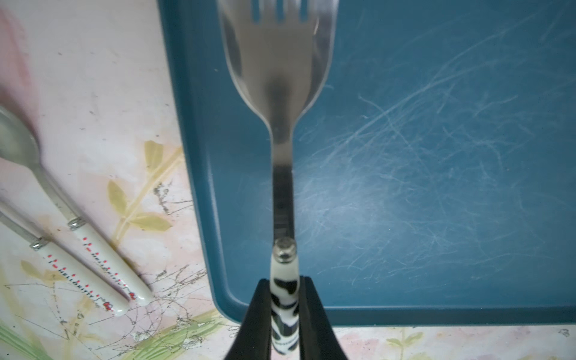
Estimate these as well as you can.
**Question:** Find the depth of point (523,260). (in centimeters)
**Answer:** Roughly 16.2 centimeters from the viewpoint.

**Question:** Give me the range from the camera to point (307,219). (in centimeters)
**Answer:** Estimated at 14.4 centimeters.

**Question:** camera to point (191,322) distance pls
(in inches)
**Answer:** 7.9 inches from the camera.

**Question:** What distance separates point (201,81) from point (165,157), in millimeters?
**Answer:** Close to 54 millimeters.

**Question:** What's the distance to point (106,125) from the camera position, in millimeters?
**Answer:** I'd say 125 millimeters.

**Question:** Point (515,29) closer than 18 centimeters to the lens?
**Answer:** Yes.

